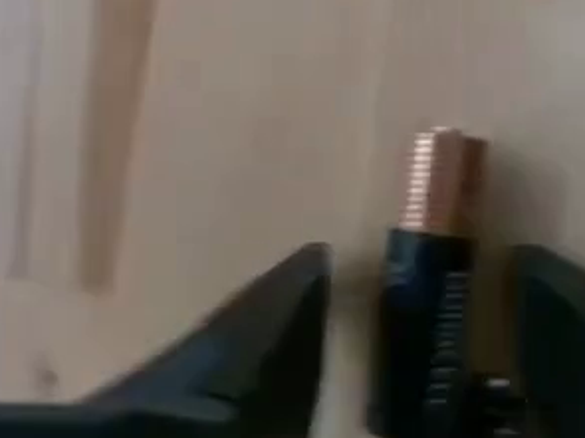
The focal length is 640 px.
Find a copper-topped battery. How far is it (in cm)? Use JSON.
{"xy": [449, 155], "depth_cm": 9.4}
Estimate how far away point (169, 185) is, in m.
0.102
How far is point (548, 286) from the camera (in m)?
0.089
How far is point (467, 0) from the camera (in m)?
0.101
